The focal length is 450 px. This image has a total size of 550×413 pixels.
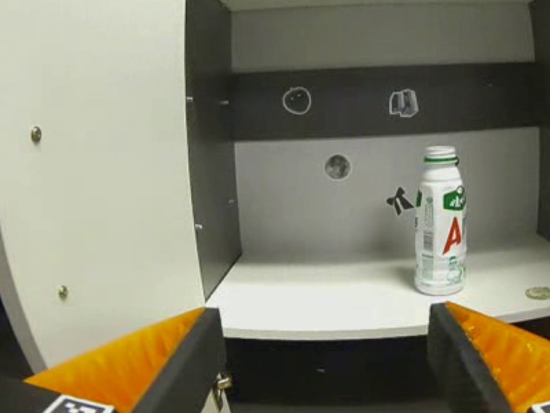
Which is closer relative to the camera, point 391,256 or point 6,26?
point 6,26

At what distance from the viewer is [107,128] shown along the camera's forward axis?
0.924ft

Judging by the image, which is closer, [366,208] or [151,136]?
[151,136]

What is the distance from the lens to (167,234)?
0.385 metres

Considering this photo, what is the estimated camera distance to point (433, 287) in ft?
1.700

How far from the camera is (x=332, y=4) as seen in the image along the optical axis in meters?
0.616

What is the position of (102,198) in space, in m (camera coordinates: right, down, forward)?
(-0.115, -0.001, 0.281)

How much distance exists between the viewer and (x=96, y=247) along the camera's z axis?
0.273m

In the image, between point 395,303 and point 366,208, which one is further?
point 366,208

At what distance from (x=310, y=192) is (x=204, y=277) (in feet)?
0.851

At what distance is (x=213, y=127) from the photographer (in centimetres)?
58.6

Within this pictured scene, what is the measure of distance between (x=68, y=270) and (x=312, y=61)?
54.4 centimetres

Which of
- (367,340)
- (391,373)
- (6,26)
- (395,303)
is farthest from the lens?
(367,340)

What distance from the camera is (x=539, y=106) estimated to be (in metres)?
0.614

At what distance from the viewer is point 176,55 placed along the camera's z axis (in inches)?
15.32

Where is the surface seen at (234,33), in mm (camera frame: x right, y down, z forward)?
(-71, -311, 656)

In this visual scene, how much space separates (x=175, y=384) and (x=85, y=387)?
1.05 inches

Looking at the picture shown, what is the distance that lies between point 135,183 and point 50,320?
14.4cm

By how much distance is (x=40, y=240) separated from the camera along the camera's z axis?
0.707 feet

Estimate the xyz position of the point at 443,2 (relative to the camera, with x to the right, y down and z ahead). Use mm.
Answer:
(270, -362, 593)

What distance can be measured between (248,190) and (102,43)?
18.68 inches

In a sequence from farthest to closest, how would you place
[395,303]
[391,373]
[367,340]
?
[367,340], [391,373], [395,303]

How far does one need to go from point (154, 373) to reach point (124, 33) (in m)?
0.268
